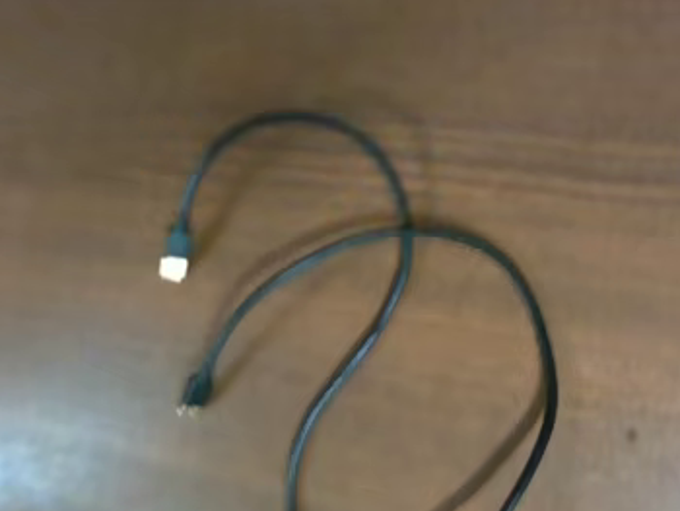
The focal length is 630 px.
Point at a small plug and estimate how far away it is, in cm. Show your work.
Pixel: (173, 267)
Edges: (172, 280), (179, 230)
Span in pixels = sqrt((179 - 172)^2 + (280 - 230)^2) = 50 px
True span ≈ 3.1 cm
Distance = focal length * true span / span in pixels = 630 * 3.1 / 50 = 39.1 cm
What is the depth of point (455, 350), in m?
0.326
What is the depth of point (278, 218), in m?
0.364
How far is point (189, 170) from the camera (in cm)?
38.7
